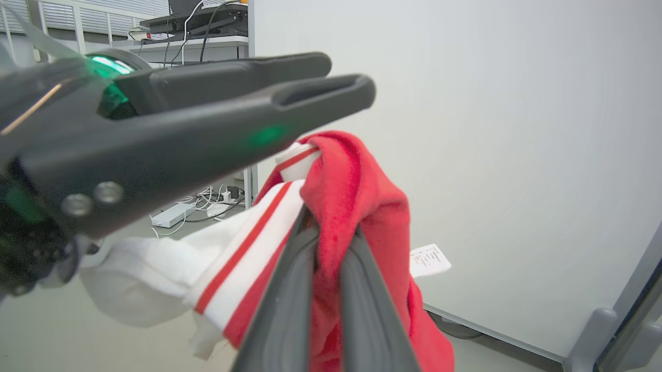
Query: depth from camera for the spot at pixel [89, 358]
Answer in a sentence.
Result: Seen from the camera, the spot at pixel [89, 358] lies at a depth of 22.7 inches.
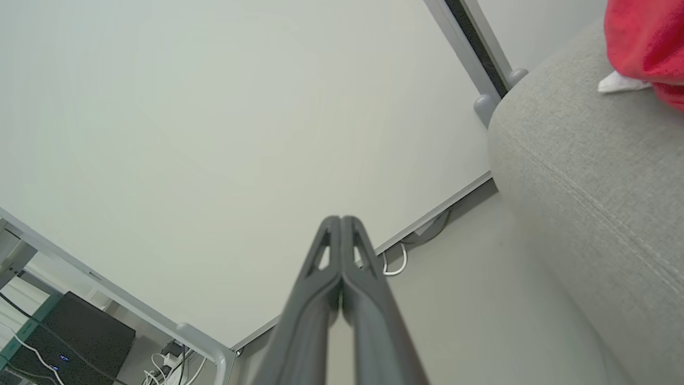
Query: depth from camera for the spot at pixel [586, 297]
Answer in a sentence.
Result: Seen from the camera, the spot at pixel [586, 297] lies at a depth of 11.2 inches.
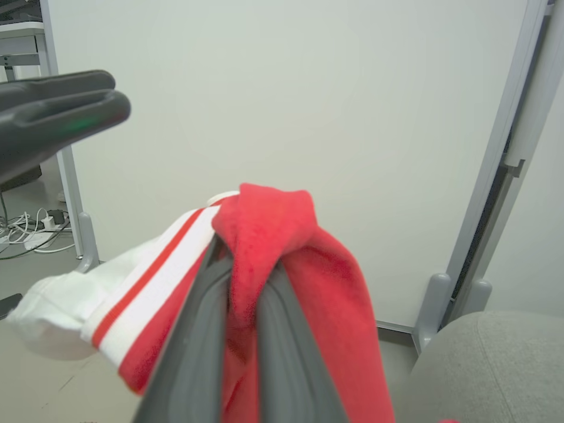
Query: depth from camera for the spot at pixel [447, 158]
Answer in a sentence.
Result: Seen from the camera, the spot at pixel [447, 158] lies at a depth of 23.0 inches.
